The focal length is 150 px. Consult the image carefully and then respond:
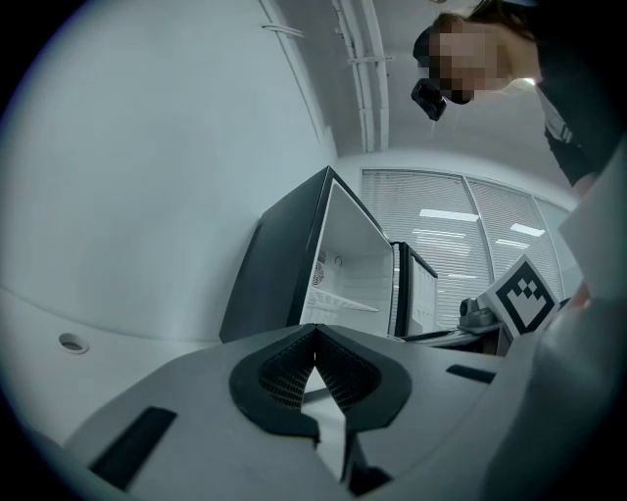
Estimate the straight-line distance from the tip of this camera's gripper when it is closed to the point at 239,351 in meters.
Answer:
0.07

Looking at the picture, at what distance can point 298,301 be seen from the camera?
20.7 cm

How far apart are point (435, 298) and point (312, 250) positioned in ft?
2.55

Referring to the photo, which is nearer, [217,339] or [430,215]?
[217,339]

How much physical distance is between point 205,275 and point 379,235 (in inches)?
21.66

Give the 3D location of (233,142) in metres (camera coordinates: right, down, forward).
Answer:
(-0.273, -0.373, 0.406)

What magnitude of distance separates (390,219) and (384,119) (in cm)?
111.6

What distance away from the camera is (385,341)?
0.07m

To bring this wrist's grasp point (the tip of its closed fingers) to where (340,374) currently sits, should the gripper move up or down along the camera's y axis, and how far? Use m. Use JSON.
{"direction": "down", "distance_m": 0.023}

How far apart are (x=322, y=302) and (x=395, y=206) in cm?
113.0

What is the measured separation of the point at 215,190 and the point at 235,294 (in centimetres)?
31.6

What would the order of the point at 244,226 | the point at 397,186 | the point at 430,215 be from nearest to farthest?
the point at 244,226, the point at 430,215, the point at 397,186

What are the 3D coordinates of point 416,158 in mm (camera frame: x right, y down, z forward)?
(1152, -1032, 1290)

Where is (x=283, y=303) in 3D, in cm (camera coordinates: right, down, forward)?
(-4.4, 8.0, 21.2)

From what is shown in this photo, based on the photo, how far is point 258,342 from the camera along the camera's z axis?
0.245 feet

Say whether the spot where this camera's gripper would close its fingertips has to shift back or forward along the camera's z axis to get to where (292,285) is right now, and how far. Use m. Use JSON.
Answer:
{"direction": "forward", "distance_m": 0.106}

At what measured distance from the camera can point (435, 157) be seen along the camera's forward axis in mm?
1221

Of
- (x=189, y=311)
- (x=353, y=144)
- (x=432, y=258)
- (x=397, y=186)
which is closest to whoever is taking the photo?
(x=189, y=311)

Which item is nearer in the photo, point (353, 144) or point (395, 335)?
point (395, 335)

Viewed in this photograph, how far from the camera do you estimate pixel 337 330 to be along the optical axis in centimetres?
9.5

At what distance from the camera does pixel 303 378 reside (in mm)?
87

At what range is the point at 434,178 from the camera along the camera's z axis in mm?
1162

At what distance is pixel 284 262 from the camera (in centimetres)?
26.1

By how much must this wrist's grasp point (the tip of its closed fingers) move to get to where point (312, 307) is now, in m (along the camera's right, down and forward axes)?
(-0.012, 0.146, 0.386)

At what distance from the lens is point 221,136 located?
0.36 metres

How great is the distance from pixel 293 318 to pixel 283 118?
0.93m

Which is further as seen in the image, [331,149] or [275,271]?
[331,149]
